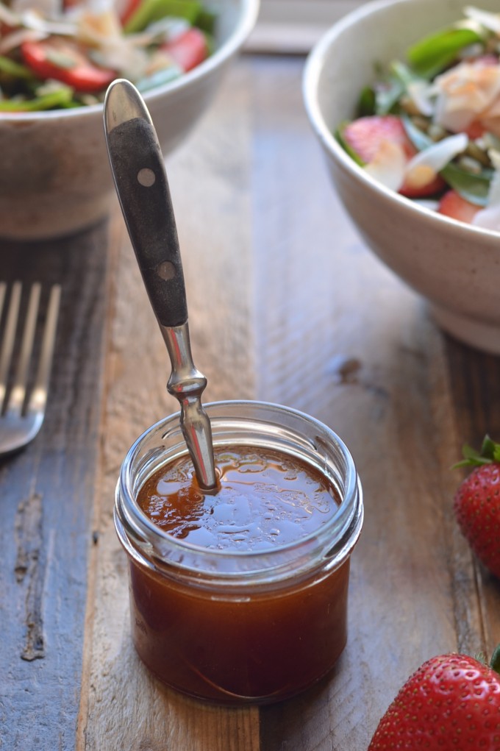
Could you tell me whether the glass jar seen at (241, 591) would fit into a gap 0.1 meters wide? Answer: Yep
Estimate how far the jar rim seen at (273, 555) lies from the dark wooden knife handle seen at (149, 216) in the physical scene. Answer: Around 9.2 centimeters
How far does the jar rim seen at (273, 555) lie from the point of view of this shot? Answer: Around 36.1 centimeters
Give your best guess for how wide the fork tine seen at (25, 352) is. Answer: Around 0.4 centimeters
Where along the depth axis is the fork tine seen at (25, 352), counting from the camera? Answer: Around 50.8 centimeters
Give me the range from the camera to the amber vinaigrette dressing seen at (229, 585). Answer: Around 36.5 centimeters
